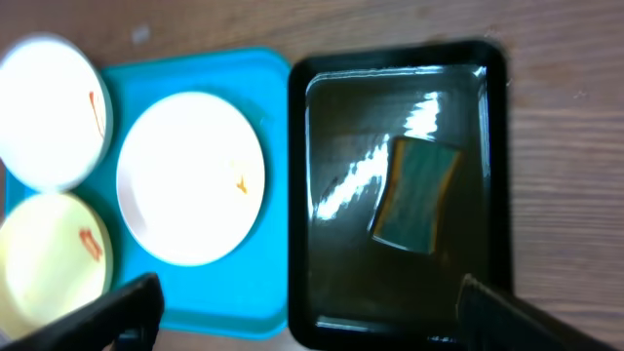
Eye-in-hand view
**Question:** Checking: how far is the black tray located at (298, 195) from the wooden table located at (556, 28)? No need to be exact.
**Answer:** 276 mm

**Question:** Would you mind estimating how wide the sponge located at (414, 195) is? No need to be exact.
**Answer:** 53 mm

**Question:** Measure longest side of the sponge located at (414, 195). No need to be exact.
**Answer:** 104 mm

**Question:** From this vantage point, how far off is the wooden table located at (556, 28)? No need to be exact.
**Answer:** 276 mm

